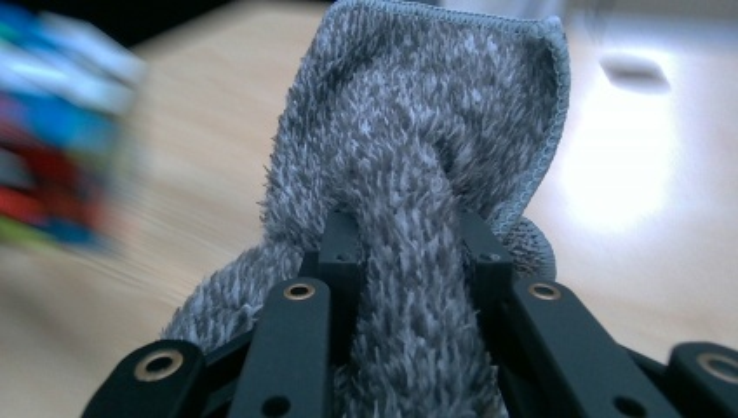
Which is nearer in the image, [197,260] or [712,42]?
[197,260]

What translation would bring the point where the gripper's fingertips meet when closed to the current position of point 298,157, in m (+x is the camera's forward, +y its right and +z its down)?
(0.003, -0.030, -0.022)

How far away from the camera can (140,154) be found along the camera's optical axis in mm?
310

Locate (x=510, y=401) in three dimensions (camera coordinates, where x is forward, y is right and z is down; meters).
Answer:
(0.064, 0.024, 0.033)

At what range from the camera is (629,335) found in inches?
6.66

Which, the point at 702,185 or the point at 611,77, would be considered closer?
the point at 702,185

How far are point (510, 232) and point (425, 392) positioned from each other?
7.9 cm

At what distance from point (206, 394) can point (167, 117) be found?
35.1cm

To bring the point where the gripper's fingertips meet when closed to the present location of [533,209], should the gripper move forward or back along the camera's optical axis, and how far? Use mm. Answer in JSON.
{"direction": "forward", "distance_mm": 116}

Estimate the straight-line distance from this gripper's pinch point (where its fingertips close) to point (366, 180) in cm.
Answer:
2.6

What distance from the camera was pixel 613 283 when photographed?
189mm

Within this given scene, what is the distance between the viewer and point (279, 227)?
106mm

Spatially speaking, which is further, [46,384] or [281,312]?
[46,384]

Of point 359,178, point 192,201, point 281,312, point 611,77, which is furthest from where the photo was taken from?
point 611,77

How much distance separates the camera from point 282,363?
0.054m

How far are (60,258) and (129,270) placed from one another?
2.06 inches

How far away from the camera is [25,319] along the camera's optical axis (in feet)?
0.664

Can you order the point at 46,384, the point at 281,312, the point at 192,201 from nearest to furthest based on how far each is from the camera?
1. the point at 281,312
2. the point at 46,384
3. the point at 192,201

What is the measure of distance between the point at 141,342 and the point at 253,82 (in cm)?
28.0

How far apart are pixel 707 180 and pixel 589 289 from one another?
0.411ft

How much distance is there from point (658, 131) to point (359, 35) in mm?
259

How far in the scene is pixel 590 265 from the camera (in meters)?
0.197

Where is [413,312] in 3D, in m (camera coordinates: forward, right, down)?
(0.072, 0.009, 0.020)

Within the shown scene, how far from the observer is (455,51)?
0.127 meters

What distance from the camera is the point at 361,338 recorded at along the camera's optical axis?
0.240 feet

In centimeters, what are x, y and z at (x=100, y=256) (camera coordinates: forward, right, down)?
(23.1, -16.5, 3.0)

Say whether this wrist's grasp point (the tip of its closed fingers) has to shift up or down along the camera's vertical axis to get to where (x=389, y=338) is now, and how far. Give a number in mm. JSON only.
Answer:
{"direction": "down", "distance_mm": 18}
